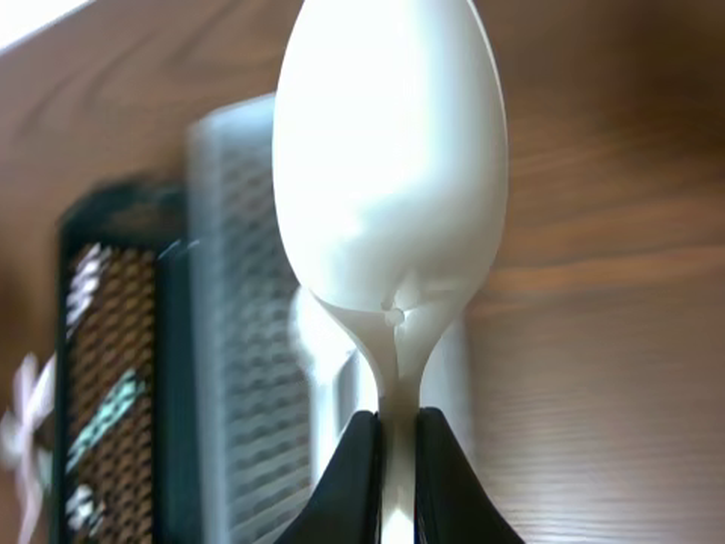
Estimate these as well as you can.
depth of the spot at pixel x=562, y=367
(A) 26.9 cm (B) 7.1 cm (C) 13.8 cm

A

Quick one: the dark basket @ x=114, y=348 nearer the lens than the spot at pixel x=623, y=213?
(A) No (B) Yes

A

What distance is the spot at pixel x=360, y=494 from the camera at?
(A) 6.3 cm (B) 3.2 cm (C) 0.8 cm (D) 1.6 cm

A

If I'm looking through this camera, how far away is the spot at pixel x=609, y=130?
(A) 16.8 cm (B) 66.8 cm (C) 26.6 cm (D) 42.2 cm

C

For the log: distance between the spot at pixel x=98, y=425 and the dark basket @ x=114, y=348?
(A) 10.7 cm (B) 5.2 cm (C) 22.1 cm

B

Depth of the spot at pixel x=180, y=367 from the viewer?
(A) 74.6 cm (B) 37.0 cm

B

